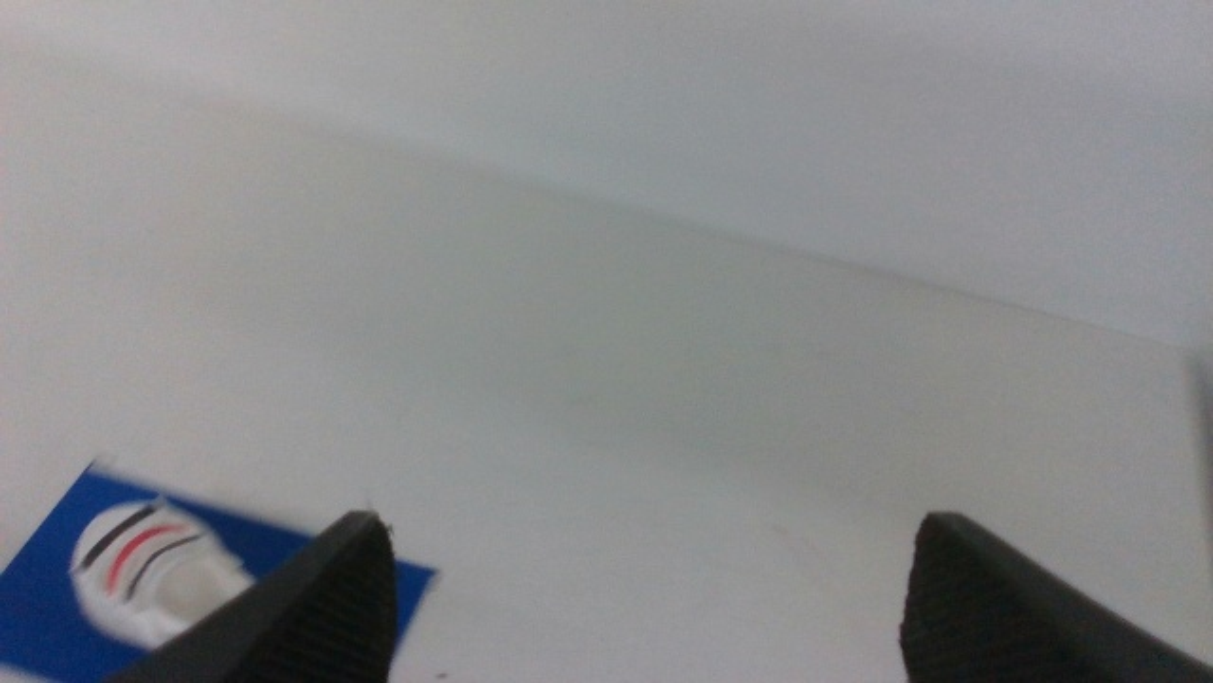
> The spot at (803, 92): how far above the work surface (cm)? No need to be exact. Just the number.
12
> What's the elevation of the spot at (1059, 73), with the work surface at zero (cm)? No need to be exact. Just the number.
16
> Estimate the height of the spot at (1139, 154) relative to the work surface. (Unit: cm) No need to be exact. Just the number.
12
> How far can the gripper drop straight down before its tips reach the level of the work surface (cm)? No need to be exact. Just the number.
30
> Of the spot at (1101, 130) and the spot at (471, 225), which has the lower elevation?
spot at (471, 225)
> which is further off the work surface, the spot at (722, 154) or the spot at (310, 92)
spot at (722, 154)
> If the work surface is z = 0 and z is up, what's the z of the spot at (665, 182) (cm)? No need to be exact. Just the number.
3
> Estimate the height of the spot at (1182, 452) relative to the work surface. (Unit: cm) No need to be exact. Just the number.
0
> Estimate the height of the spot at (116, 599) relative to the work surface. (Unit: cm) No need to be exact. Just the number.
2
